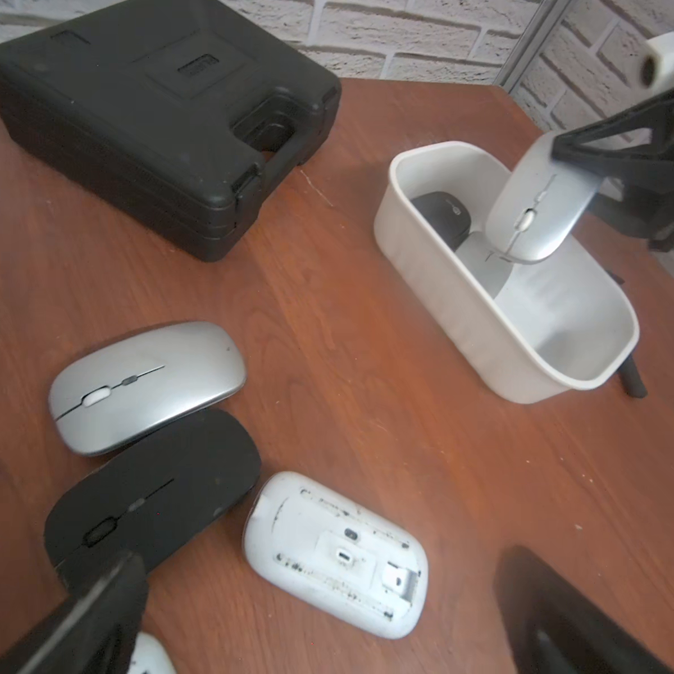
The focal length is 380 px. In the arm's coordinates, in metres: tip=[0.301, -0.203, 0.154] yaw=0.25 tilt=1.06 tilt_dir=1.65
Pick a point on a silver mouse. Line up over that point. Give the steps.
Silver mouse: at (174, 368)
Spot straight below the gripper: (249, 582)
Error right in the picture: about -0.060 m
Error up in the picture: about 0.103 m
Picture right, in the arm's axes = (cos(yaw), sin(yaw)) = (cos(0.25), sin(0.25)) = (0.969, 0.247)
Picture up, in the arm's axes = (-sin(yaw), cos(yaw)) = (-0.247, 0.969)
Move = error right * picture right + error up * picture up = -0.060 * (0.969, 0.247) + 0.103 * (-0.247, 0.969) = (-0.084, 0.085) m
Goal = tip + move = (0.301, -0.203) + (-0.084, 0.085) = (0.217, -0.118) m
Length of the move = sqrt((-0.084)^2 + 0.085^2) = 0.120 m
Lined up before the move (within 0.02 m)? 0.120 >= 0.02, so no
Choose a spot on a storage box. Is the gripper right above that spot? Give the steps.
Storage box: at (155, 96)
Spot straight below the gripper: (249, 582)
Error right in the picture: about -0.108 m
Error up in the picture: about 0.284 m
Picture right, in the arm's axes = (cos(yaw), sin(yaw)) = (cos(0.25), sin(0.25)) = (0.969, 0.247)
Picture up, in the arm's axes = (-sin(yaw), cos(yaw)) = (-0.247, 0.969)
Move = error right * picture right + error up * picture up = -0.108 * (0.969, 0.247) + 0.284 * (-0.247, 0.969) = (-0.175, 0.249) m
Goal = tip + move = (0.301, -0.203) + (-0.175, 0.249) = (0.126, 0.046) m
Length of the move = sqrt((-0.175)^2 + 0.249^2) = 0.304 m
Lined up (within 0.02 m)? 0.304 >= 0.02, so no
